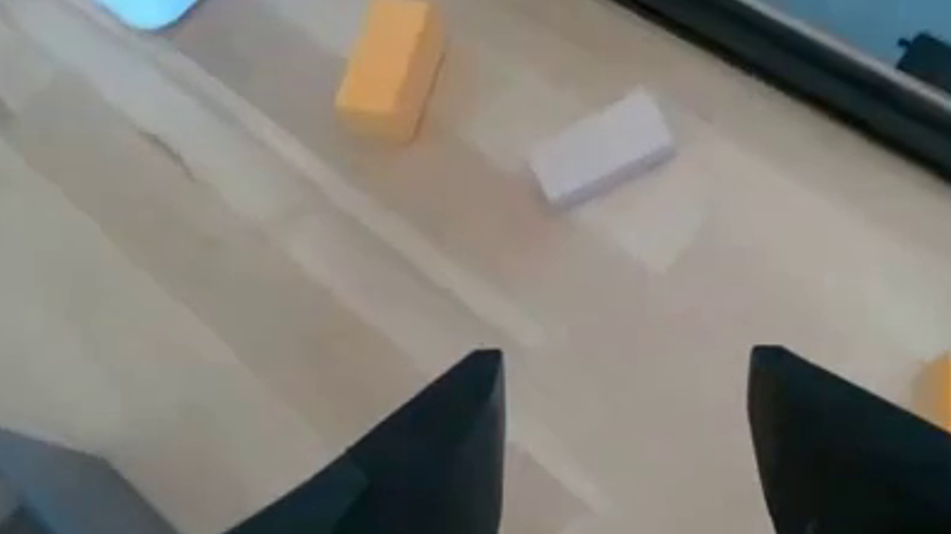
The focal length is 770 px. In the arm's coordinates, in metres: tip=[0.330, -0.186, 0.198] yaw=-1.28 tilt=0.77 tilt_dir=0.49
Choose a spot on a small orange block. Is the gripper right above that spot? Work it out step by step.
Small orange block: at (398, 53)
Going straight down, the gripper lands at: (686, 505)
Gap right in the picture: about -0.118 m
Gap up in the picture: about 0.198 m
Picture right, in the arm's axes = (cos(yaw), sin(yaw)) = (cos(-1.28), sin(-1.28)) = (0.287, -0.958)
Picture up, in the arm's axes = (-sin(yaw), cos(yaw)) = (0.958, 0.287)
Move = gap right * picture right + gap up * picture up = -0.118 * (0.287, -0.958) + 0.198 * (0.958, 0.287) = (0.156, 0.170) m
New position = tip + move = (0.330, -0.186) + (0.156, 0.170) = (0.486, -0.016) m
Distance to move = sqrt(0.156^2 + 0.170^2) = 0.231 m
Lined up (within 0.02 m)? 0.231 >= 0.02, so no
